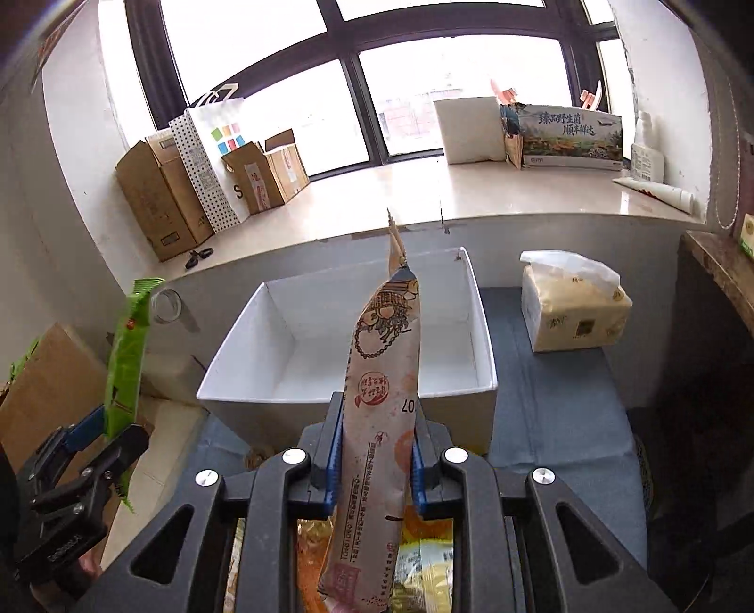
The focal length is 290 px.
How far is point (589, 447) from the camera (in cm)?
21.9
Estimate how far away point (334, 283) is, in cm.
38.7
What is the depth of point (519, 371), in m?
0.32
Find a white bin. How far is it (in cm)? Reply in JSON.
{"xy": [264, 352], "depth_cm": 38.8}
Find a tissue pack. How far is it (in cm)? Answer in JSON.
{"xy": [572, 310], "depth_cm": 27.4}
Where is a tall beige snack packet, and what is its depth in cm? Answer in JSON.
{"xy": [379, 424], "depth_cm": 8.6}
